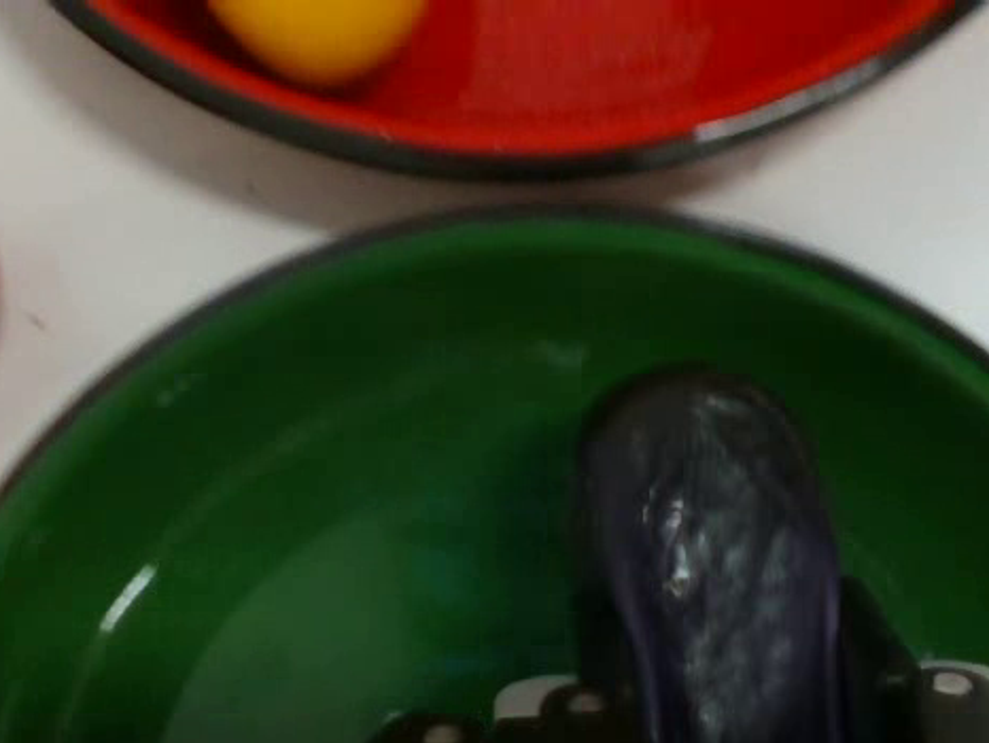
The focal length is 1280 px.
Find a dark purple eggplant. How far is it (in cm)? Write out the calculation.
Pixel: (716, 593)
Opposite edges: (624, 632), (838, 602)
Span in pixels = √((838 - 624)² + (632 - 602)²) = 216 px
True span ≈ 3.1 cm
Distance = focal length · true span / span in pixels = 1280 · 3.1 / 216 = 18.4 cm
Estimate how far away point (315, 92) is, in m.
0.241
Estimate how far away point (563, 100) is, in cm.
25.4
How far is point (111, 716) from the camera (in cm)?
23.4
